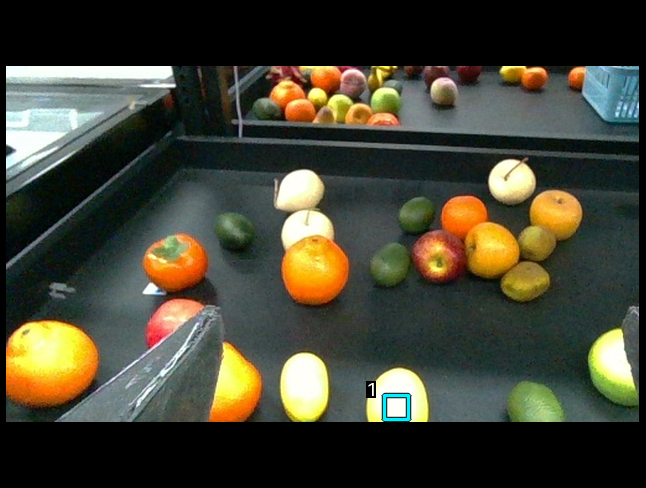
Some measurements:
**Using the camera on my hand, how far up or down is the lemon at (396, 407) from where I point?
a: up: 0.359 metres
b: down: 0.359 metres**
b

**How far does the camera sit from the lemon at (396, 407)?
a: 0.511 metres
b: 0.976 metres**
a

